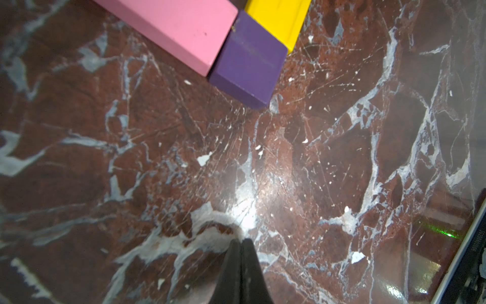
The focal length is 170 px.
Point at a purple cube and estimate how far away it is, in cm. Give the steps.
Location: (248, 64)
Edges: (222, 47), (279, 74)
Size in pixels = √((279 − 222)² + (74 − 47)²) = 63 px
Actual size ≈ 3.0 cm
Depth = focal length × actual size ÷ size in pixels = 170 × 3.0 ÷ 63 = 8.1 cm
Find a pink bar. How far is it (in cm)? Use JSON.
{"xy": [188, 26], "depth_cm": 6.8}
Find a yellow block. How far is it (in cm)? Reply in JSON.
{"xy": [281, 15], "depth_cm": 8.5}
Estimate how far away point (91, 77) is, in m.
0.069
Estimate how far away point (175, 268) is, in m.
0.087
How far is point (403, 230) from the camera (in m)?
0.167
